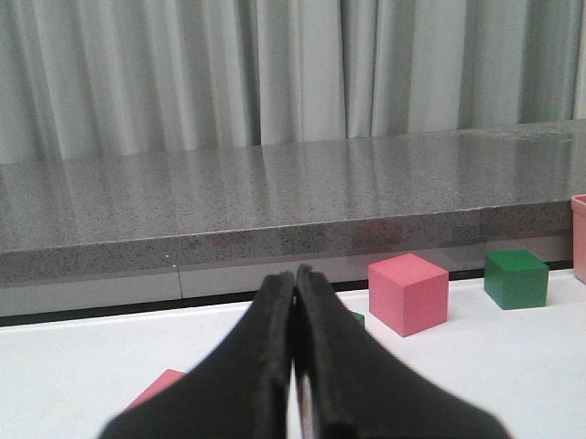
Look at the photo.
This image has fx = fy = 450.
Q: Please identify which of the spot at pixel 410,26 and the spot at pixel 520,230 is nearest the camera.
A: spot at pixel 520,230
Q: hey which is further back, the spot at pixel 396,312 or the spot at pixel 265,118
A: spot at pixel 265,118
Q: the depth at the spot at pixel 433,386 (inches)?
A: 2.6
